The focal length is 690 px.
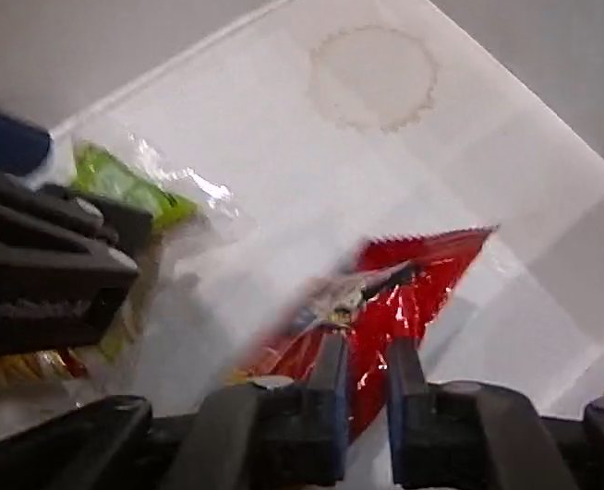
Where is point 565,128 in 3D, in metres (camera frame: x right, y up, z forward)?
(0.109, 0.048, 0.270)

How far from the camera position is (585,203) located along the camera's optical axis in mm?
256

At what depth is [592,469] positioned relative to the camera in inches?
3.11

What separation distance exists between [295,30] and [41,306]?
0.22 metres

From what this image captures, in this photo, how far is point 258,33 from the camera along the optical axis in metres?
0.30

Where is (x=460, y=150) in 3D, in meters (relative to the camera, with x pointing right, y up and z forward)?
(0.063, 0.037, 0.269)

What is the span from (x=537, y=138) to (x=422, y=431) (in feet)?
0.67

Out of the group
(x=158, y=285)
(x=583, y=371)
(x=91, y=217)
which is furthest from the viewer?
(x=158, y=285)

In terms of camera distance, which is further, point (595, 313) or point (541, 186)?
point (541, 186)

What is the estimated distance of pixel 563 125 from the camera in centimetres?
27.0

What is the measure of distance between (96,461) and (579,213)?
22.6 cm

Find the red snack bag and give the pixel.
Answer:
(380, 298)

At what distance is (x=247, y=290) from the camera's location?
25.0cm

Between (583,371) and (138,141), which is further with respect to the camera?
(138,141)

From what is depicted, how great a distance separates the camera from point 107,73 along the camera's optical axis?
272 millimetres

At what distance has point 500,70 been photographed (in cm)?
28.3

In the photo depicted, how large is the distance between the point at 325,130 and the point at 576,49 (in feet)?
0.34

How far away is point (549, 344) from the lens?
235 mm
